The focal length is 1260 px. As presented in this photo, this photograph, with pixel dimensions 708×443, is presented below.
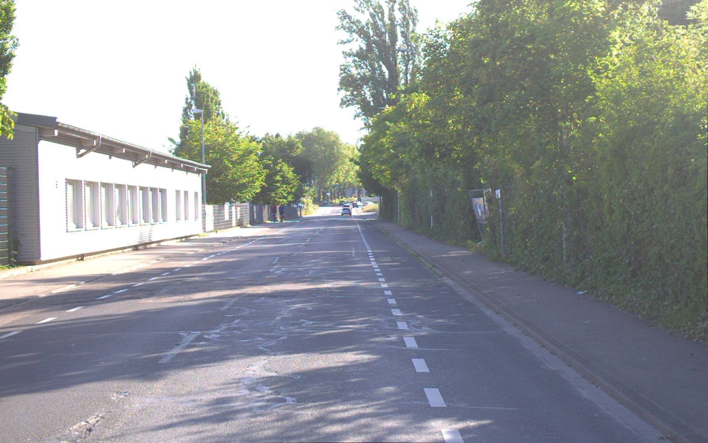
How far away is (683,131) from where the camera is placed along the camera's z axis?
14826 millimetres

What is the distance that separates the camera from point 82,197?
3703cm

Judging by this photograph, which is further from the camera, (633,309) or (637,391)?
(633,309)

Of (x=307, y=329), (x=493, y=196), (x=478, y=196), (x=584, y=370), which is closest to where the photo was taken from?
(x=584, y=370)

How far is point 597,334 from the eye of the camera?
1415 cm

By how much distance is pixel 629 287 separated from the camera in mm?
18475

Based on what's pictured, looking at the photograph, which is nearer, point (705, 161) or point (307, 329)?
point (705, 161)

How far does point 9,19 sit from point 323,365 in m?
19.2

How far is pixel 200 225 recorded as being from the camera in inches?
2468

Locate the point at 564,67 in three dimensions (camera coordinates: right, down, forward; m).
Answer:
(3.52, -2.47, 20.97)

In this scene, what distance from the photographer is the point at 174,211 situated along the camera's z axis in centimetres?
5518

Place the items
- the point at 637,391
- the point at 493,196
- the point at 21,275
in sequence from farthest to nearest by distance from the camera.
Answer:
the point at 493,196 → the point at 21,275 → the point at 637,391

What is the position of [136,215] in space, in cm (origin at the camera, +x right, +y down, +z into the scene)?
(-771, -7, 4529)

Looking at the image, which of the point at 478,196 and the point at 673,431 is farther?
the point at 478,196

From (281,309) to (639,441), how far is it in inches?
390

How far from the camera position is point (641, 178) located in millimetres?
17180

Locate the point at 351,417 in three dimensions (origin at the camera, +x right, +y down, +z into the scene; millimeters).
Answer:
(-1, 1411, 8963)

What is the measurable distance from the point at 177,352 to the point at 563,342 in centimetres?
413

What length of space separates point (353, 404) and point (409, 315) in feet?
25.5

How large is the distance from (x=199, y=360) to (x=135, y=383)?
1585 millimetres

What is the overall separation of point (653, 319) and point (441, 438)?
26.6ft

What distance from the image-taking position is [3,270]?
2856cm

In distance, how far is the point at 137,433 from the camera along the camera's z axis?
8389 mm
